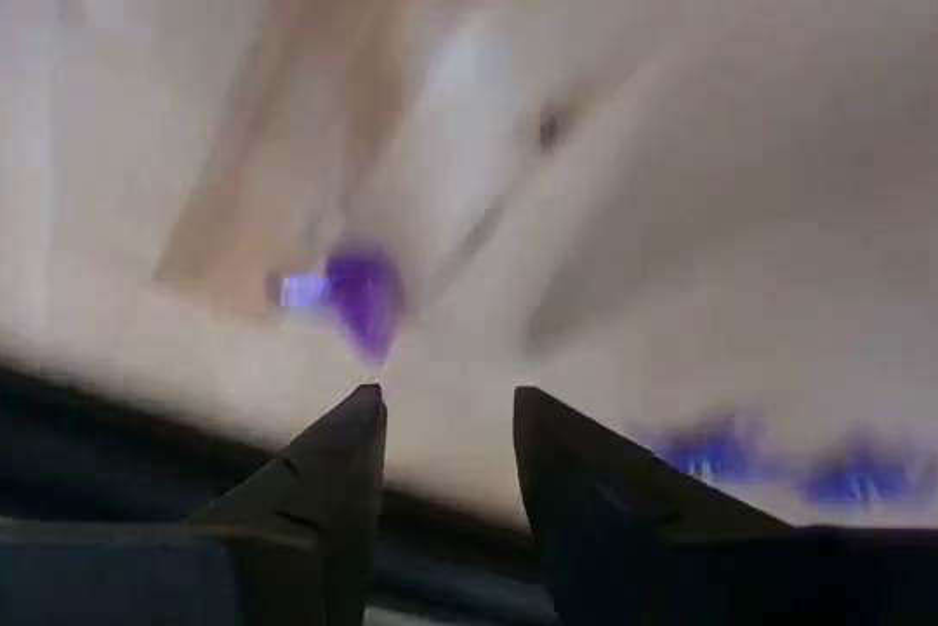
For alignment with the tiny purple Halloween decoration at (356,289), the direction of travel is left.
